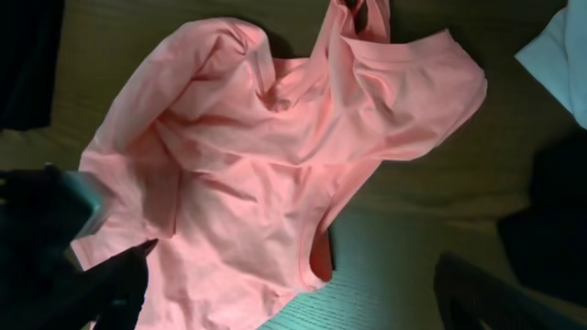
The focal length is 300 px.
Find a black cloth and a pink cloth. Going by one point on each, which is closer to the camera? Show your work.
Black cloth: pixel (543, 232), depth ≈ 26.7 cm
Pink cloth: pixel (245, 137), depth ≈ 35.0 cm
Compare the depths: 26.7 < 35.0
Closer: black cloth
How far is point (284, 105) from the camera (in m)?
0.34
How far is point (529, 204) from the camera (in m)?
0.27
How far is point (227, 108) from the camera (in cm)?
35.6
